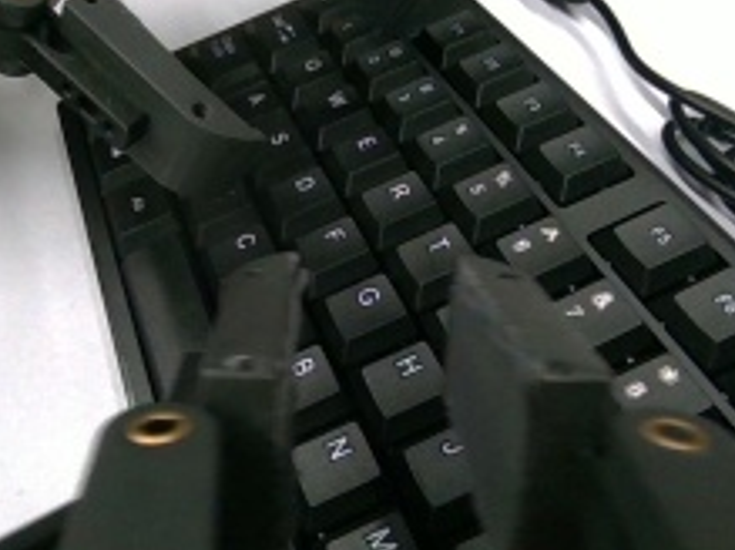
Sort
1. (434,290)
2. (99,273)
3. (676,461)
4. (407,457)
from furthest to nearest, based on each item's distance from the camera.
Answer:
(99,273), (434,290), (407,457), (676,461)

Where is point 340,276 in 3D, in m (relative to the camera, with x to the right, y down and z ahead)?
(-0.006, 0.000, 0.163)

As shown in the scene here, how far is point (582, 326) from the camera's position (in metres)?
0.145

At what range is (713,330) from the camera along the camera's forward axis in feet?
0.461

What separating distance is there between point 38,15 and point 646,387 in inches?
4.96

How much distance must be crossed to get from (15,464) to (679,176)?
0.583 ft

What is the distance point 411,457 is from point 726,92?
0.470ft

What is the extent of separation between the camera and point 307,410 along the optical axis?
0.472 ft

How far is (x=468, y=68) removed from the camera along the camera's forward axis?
0.194 m

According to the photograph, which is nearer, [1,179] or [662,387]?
[662,387]

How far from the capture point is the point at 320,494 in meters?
0.133

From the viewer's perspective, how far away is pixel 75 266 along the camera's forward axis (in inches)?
7.80

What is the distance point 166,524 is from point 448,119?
0.154 m

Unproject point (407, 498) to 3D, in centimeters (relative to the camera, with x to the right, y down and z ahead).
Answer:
(0.7, 4.1, 13.5)

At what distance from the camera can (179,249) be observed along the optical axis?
0.174 meters

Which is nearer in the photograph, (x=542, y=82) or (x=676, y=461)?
(x=676, y=461)

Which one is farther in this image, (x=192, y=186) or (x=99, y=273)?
(x=99, y=273)

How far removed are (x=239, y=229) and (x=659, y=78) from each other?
11.5 centimetres

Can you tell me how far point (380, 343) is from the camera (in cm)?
15.2

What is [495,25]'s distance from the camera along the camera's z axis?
210 millimetres

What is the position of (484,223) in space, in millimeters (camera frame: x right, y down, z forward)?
(26, -12, 165)

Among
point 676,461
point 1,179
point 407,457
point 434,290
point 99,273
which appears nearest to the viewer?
point 676,461

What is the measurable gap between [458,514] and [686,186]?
109mm
